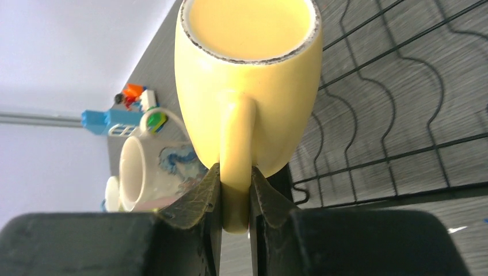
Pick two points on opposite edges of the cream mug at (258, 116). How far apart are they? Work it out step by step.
Real size ≈ 5.9 cm
Edges: (183, 116), (309, 116)
Apparent size = 309 - 183 = 126 px
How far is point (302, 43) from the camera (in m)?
0.09
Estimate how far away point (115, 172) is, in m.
0.80
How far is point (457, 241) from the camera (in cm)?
19.7
